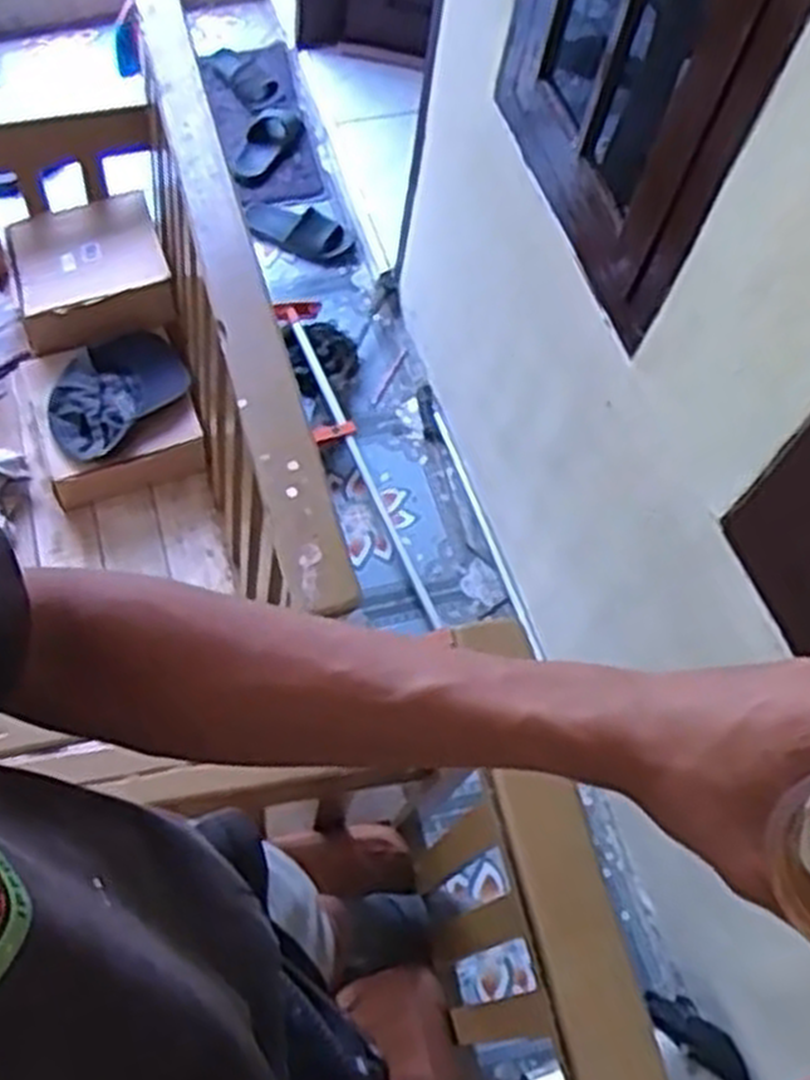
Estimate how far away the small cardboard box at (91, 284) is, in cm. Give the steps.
Opposite edges: (14, 290), (165, 257)
Real size ≈ 27.8 cm
Size in pixels = √((165 − 14)² + (290 − 257)²) = 155 px
Focal length ≈ 1000 px
Distance = focal length × real size / size in pixels = 1000 × 27.8 / 155 = 179.4 cm
